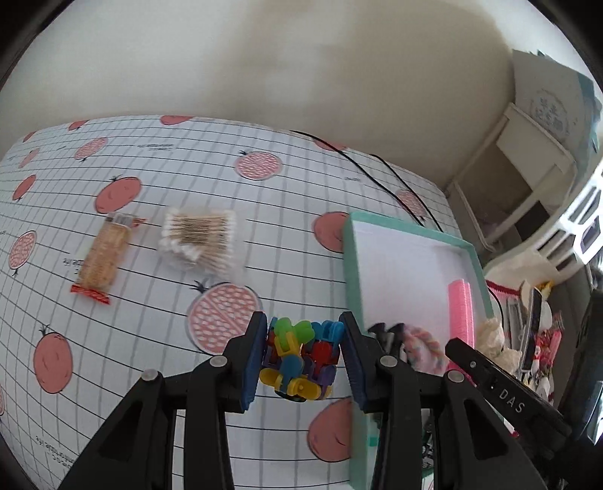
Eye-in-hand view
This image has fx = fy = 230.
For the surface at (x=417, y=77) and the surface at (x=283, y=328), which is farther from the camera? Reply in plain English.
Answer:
Between the surface at (x=283, y=328) and the surface at (x=417, y=77), the one that lies farther from the camera is the surface at (x=417, y=77).
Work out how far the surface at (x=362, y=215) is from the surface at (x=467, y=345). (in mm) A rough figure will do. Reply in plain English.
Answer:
The Euclidean distance from the surface at (x=362, y=215) to the surface at (x=467, y=345) measures 181 mm.
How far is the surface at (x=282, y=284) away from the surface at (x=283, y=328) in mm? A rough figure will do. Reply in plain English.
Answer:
The estimated distance from the surface at (x=283, y=328) to the surface at (x=282, y=284) is 119 mm.
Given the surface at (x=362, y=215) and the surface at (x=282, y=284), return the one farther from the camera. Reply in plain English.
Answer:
Between the surface at (x=362, y=215) and the surface at (x=282, y=284), the more distant from the lens is the surface at (x=362, y=215).
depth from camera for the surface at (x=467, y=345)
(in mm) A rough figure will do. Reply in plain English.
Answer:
The distance from the camera to the surface at (x=467, y=345) comes out to 143 mm.
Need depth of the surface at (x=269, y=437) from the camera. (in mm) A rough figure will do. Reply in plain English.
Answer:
The camera sees the surface at (x=269, y=437) at a depth of 147 mm.
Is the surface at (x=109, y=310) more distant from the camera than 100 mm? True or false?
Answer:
True.
